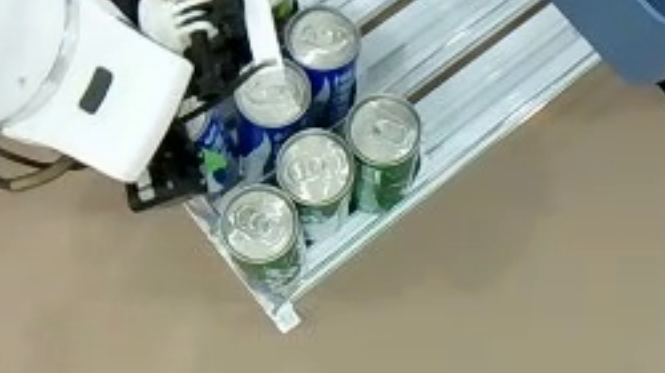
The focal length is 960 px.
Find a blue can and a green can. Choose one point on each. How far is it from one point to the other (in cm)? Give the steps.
Blue can: pixel (272, 102), depth ≈ 63.2 cm
Green can: pixel (262, 235), depth ≈ 60.5 cm
Gap in the image plane ≈ 8.6 cm
Depth gap = 63.2 - 60.5 = 2.7 cm
Total distance = √(gap in the image plane² + depth gap²) = √(8.6² + 2.7²) = 9.0 cm
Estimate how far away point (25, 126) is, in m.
0.420
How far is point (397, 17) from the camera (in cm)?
80.9
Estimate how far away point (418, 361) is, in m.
0.728
